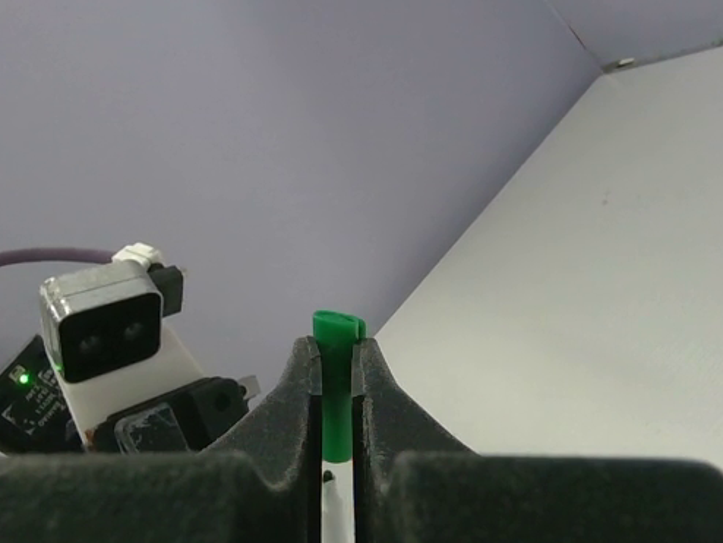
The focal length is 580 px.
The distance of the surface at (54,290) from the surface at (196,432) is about 0.081 metres.
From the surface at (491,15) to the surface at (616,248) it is 0.433 metres.
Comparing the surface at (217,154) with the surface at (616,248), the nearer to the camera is the surface at (616,248).
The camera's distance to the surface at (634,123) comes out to 0.645 metres.
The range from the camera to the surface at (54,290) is 0.221 metres.
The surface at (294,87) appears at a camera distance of 0.745 metres.
